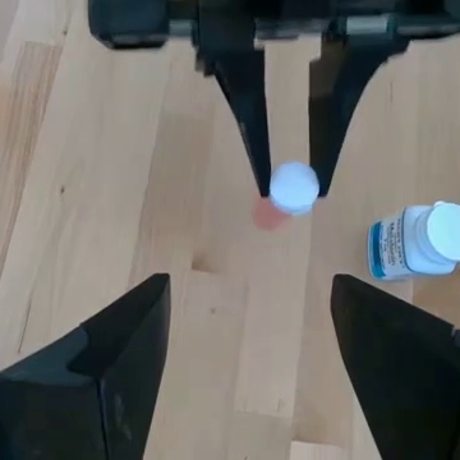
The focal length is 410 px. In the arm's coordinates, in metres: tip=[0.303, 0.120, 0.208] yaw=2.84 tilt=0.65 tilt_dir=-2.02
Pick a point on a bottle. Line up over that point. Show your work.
Bottle: pixel (427, 238)
Where the gripper would land: (191, 326)
Error right in the picture ≈ 0.149 m
Error up in the picture ≈ 0.054 m
Picture right, in the arm's axes = (cos(yaw), sin(yaw)) = (cos(2.84), sin(2.84)) = (-0.955, 0.297)
Picture up, in the arm's axes = (-sin(yaw), cos(yaw)) = (-0.297, -0.955)
Move = error right × picture right + error up × picture up = 0.149 × (-0.955, 0.297) + 0.054 × (-0.297, -0.955) = (-0.158, -0.007) m
New position = tip + move = (0.303, 0.120) + (-0.158, -0.007) = (0.145, 0.113) m
Length of the move = √((-0.158)² + (-0.007)²) = 0.158 m
Lined up before the move (within 0.02 m)? 0.158 ≥ 0.02, so no
